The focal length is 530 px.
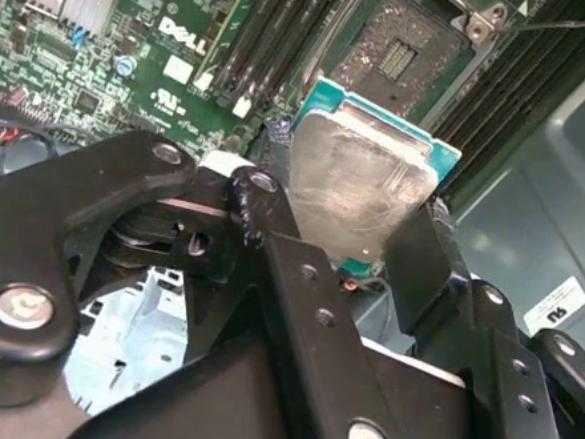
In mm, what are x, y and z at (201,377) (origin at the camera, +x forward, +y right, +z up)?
(68, -12, -20)

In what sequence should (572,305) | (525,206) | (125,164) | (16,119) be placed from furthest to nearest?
(16,119), (525,206), (572,305), (125,164)

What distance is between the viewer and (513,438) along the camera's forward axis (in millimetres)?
74

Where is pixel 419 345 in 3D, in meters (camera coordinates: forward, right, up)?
(0.121, 0.029, -0.029)

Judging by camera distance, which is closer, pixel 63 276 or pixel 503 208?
pixel 63 276

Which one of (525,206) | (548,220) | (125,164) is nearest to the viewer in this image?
(125,164)

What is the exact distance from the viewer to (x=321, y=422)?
2.43 inches

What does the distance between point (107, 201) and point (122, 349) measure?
0.234 m

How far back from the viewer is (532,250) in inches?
10.07

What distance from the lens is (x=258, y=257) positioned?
0.297 feet

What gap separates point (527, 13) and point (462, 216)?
0.121 meters

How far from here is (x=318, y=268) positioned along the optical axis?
9.0 centimetres

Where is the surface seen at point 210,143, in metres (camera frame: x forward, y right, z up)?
(0.311, -0.048, 0.045)

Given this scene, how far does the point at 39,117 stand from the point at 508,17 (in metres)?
0.262

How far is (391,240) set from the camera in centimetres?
15.4

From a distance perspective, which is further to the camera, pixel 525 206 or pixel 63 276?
pixel 525 206

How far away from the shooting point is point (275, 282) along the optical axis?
8.2cm

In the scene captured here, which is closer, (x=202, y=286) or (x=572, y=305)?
(x=202, y=286)

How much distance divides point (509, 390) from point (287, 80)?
0.753 ft

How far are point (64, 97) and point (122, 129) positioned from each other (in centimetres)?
3.5

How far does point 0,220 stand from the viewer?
2.80 inches

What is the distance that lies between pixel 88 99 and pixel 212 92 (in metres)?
0.070

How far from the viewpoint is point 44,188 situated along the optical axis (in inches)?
3.18
